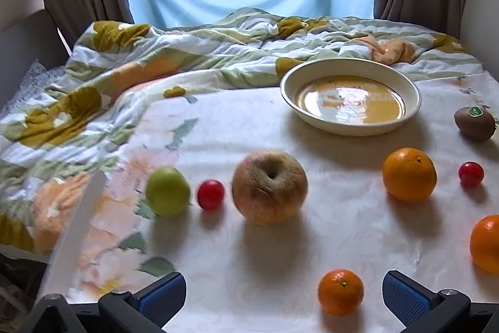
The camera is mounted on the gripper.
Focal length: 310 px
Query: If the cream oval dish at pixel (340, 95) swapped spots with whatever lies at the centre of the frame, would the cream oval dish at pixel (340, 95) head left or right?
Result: left
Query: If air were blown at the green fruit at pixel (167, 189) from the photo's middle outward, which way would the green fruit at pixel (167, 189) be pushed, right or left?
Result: left
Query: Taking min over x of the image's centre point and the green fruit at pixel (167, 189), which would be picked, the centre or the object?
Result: the object
